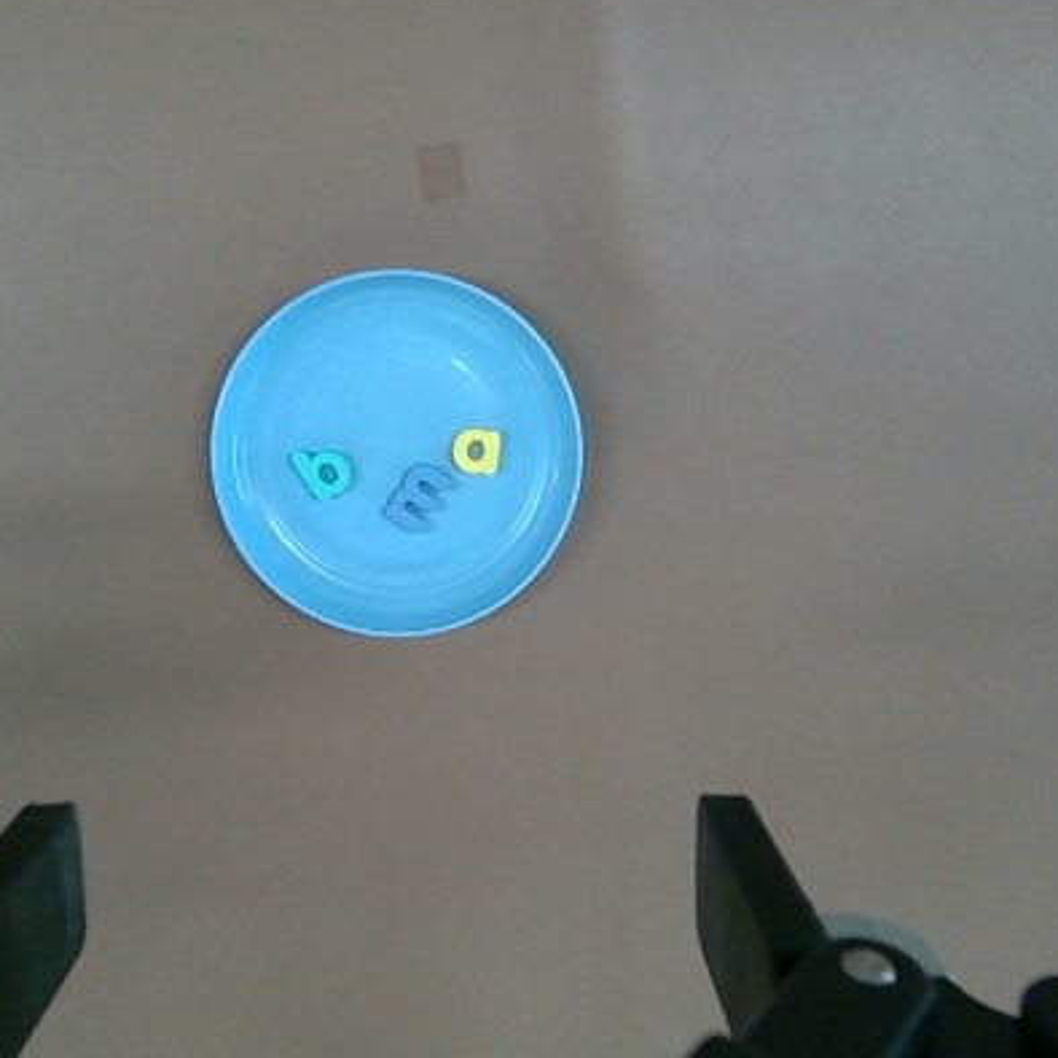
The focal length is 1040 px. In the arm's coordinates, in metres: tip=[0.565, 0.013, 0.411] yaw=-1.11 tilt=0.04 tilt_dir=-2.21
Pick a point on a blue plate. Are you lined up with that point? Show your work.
Blue plate: pixel (393, 420)
Where the gripper would land: (429, 448)
Error right in the image ≈ -0.019 m
Error up in the image ≈ 0.016 m
Image right, in the arm's axes = (cos(yaw), sin(yaw)) = (cos(-1.11), sin(-1.11)) = (0.445, -0.896)
Image up, in the arm's axes = (-sin(yaw), cos(yaw)) = (0.896, 0.445)
Move = error right × image right + error up × image up = -0.019 × (0.445, -0.896) + 0.016 × (0.896, 0.445) = (0.006, 0.024) m
New position = tip + move = (0.565, 0.013) + (0.006, 0.024) = (0.571, 0.037) m
Distance to move = √(0.006² + 0.024²) = 0.025 m
Lined up (within 0.02 m)? 0.025 ≥ 0.02, so no
